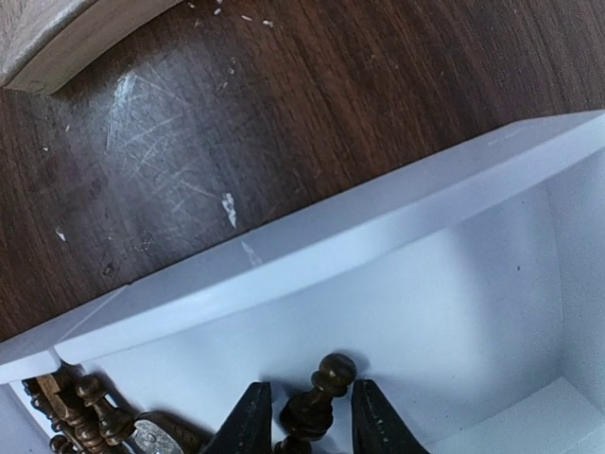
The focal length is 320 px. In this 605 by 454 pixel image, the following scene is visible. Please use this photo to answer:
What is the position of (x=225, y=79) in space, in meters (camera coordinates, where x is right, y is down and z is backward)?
(-0.022, -0.039, -0.078)

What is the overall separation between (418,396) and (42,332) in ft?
0.430

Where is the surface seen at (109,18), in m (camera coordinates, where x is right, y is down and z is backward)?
(-0.053, -0.055, -0.062)

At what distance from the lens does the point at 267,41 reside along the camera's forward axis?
0.076m

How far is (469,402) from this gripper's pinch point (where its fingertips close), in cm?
5.9

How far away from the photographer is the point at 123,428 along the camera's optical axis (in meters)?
0.089

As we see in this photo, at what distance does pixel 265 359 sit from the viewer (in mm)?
91

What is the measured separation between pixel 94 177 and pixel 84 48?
0.040 m

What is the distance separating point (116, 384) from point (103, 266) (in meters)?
0.047

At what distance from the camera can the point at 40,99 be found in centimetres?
7.8

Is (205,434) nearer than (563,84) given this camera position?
No

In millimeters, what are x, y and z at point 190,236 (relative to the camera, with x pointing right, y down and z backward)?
(-33, 3, -87)

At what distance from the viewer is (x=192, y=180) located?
84 mm

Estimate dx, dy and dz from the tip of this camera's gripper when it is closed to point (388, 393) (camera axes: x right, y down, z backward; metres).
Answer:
(0.025, 0.001, -0.001)

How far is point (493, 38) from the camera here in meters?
0.074

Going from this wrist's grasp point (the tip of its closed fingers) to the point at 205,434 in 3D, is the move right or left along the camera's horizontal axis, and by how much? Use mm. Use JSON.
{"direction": "left", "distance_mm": 40}

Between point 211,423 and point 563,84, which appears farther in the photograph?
point 211,423

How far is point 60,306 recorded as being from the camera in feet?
0.309

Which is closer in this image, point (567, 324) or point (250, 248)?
point (250, 248)

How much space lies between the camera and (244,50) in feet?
0.251

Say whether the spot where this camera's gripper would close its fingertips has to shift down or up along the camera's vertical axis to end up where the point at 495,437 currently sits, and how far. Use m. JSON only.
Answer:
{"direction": "down", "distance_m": 0.026}

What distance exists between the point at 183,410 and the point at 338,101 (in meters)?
0.113

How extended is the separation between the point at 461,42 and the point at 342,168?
52mm

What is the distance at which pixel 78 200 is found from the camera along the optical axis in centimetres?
8.6

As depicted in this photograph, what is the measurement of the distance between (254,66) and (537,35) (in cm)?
9.0
